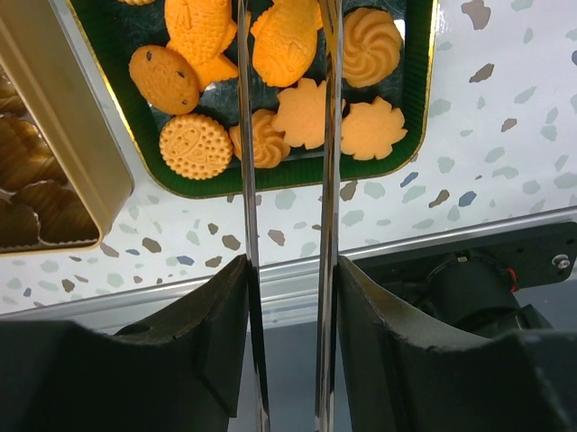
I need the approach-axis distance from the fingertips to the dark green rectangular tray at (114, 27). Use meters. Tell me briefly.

Close to 0.127 meters.

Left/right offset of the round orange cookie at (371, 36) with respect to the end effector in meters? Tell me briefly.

Close to 0.042 meters right.

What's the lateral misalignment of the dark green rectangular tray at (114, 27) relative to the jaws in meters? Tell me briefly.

Looks like 0.100 meters left.

